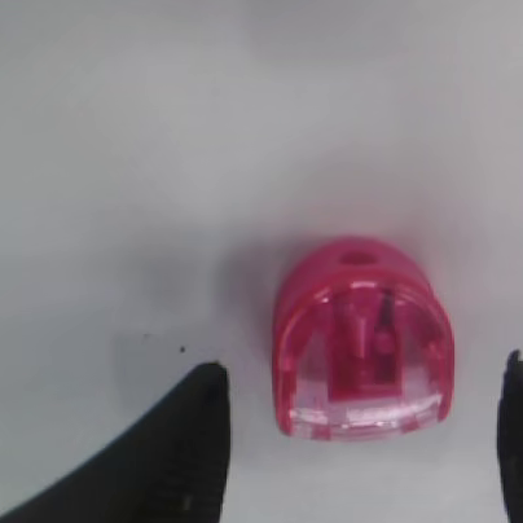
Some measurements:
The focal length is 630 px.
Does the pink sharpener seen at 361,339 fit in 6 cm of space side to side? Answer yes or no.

yes

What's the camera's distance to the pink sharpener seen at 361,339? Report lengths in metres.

It's 0.120 m away.

